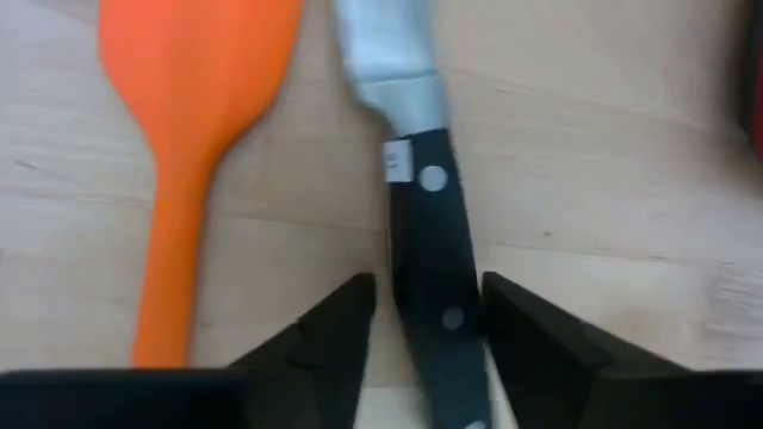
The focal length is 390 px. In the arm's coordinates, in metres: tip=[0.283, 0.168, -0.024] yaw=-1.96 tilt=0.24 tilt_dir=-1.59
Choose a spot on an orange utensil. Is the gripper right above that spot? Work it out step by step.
Orange utensil: pixel (194, 53)
Spot straight below the gripper: (420, 286)
Error right in the image ≈ -0.050 m
Error up in the image ≈ 0.059 m
Image right, in the arm's axes = (cos(yaw), sin(yaw)) = (cos(-1.96), sin(-1.96)) = (-0.379, -0.925)
Image up, in the arm's axes = (-sin(yaw), cos(yaw)) = (0.925, -0.379)
Move = error right × image right + error up × image up = -0.050 × (-0.379, -0.925) + 0.059 × (0.925, -0.379) = (0.074, 0.024) m
Target = tip + move = (0.283, 0.168) + (0.074, 0.024) = (0.357, 0.192) m
Distance to move = √(0.074² + 0.024²) = 0.078 m
Lined up (within 0.02 m)? 0.078 ≥ 0.02, so no
